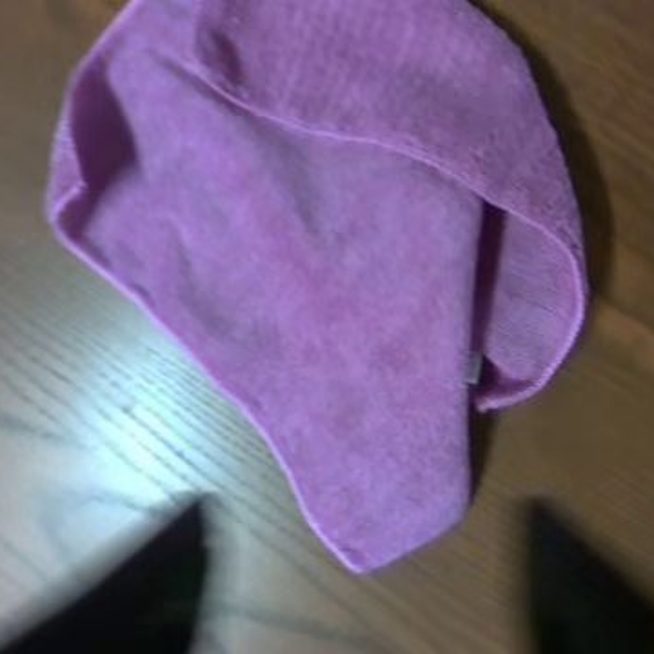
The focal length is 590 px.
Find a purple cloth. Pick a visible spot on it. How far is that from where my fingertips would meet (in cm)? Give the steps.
Where the fingertips would meet: pixel (360, 540), depth ≈ 9.5 cm
Purple cloth: pixel (313, 193), depth ≈ 27.7 cm
Ahead = object depth − fingertip depth = 27.7 − 9.5 = 18.2 cm
Right of the fingertips ≈ -2.2 cm
Down from the fingertips ≈ -9.6 cm
Distance = √(ahead² + right² + down²) = √(18.2² + (-2.2)² + (-9.6)²) = 20.7 cm
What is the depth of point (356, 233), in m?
0.276
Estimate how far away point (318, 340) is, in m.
0.284
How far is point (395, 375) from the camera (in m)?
0.280
